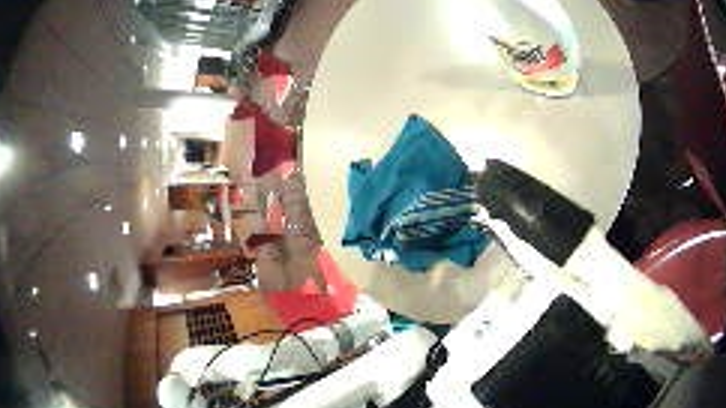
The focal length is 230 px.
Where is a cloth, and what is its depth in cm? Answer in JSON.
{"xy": [412, 199], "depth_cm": 35.7}
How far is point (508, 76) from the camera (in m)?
0.319
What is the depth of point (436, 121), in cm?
42.4
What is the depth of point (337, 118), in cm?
66.9
